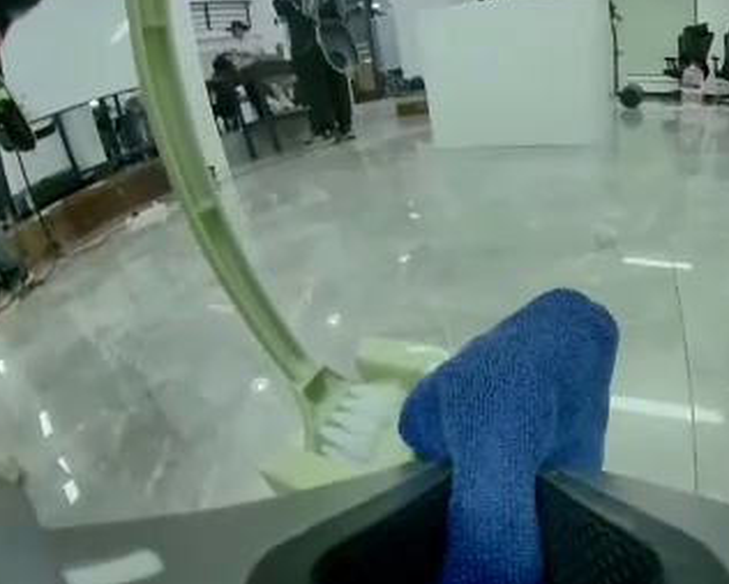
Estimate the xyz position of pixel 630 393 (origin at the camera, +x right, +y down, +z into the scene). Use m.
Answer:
(0.201, 0.084, 0.211)

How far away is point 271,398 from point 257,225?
0.749 metres

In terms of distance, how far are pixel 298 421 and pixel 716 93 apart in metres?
5.501

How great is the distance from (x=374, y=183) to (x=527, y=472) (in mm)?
1078

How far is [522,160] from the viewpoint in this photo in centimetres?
96.6

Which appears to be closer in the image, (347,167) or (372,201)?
(372,201)

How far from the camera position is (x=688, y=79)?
228.3 cm

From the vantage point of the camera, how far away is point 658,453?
0.535 ft

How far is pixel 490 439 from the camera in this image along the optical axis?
88mm

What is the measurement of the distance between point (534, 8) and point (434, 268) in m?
1.130

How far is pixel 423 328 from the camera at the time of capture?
1.243 feet

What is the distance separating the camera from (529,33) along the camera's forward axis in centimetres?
96.7

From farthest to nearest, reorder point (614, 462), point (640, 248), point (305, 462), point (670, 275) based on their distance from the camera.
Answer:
point (640, 248)
point (670, 275)
point (614, 462)
point (305, 462)

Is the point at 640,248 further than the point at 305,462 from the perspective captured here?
Yes

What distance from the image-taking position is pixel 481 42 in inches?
43.07

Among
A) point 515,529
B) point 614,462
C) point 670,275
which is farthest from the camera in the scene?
point 670,275

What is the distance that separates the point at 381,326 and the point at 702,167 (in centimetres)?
94.4

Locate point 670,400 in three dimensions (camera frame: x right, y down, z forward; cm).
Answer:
(22.3, 8.8, 18.8)

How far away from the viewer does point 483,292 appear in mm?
402

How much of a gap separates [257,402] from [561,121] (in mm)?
1291

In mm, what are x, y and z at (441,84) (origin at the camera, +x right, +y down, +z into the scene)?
(260, -841, 1276)

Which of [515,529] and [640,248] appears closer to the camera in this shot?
[515,529]

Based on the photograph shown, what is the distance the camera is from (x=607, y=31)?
0.859 metres
